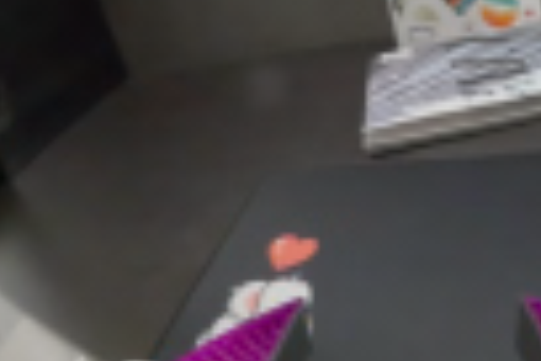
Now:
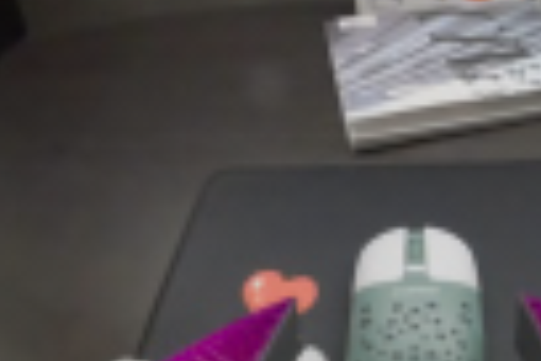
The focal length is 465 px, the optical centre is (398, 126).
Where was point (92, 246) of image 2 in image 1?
[174, 226]
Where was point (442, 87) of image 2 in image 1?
[445, 101]
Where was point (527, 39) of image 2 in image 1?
[533, 56]
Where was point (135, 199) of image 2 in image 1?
[209, 194]
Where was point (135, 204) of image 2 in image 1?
[208, 198]
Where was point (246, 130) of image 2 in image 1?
[296, 144]
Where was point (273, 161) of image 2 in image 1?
[310, 165]
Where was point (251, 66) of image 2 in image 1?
[309, 97]
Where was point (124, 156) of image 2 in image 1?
[205, 167]
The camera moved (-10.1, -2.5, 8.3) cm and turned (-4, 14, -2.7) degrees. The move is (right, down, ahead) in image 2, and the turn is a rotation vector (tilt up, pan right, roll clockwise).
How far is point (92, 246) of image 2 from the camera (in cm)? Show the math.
In image 1: (174, 226)
Lens distortion: too large to triangulate
Estimated depth: about 26.0 cm
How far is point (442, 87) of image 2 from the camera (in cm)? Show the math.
In image 1: (445, 101)
Lens distortion: small
Without the rotation = (445, 101) rotated by (4, -14, 2.7) degrees = (333, 67)
Disparity in x = 333 - 442 = -109 px
Pixels from centre = 333 - 398 = -65 px
Depth = (focal length * move right - pixels from centre * move ahead) / disparity = (465 * (-10.1) - (-65) * 8.3) / (-109) = (-4696.5 - (-539.5)) / (-109) = -4157 / (-109) = 38.1 cm
